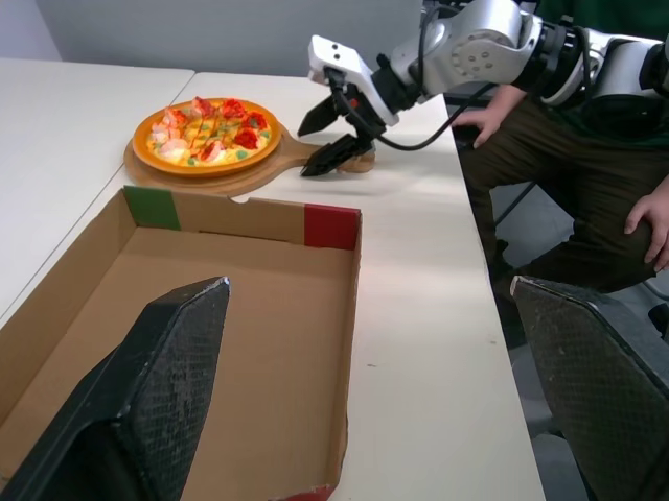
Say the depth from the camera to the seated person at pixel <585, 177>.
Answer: 0.991 meters
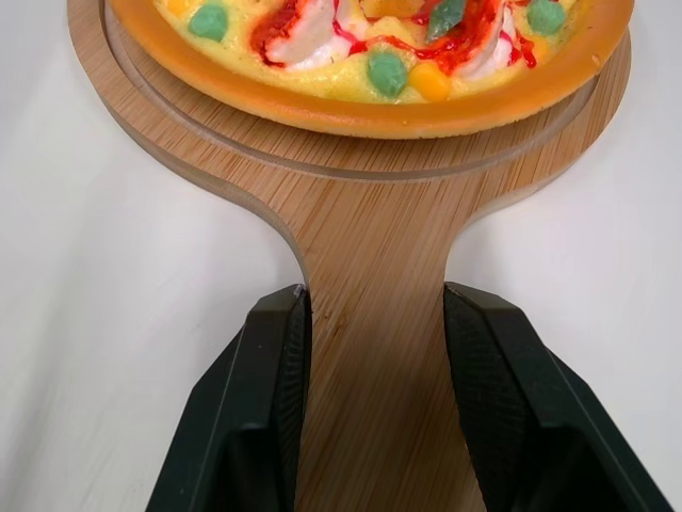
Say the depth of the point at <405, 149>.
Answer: 0.111 meters
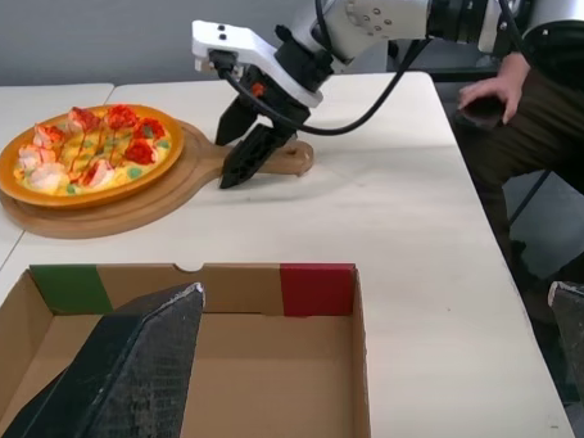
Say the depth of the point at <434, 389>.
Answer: 0.295 meters
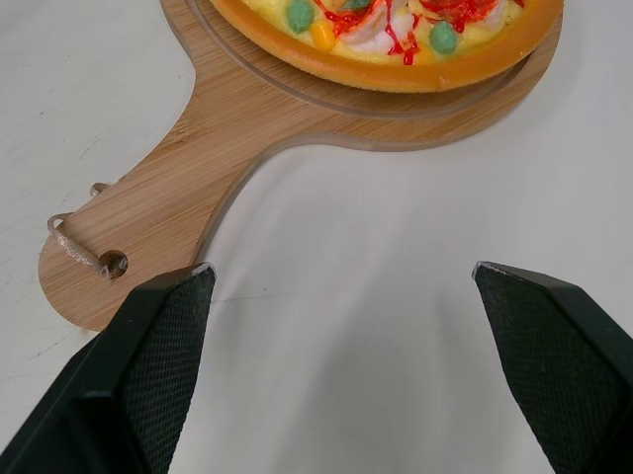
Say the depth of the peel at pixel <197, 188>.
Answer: 0.142 meters
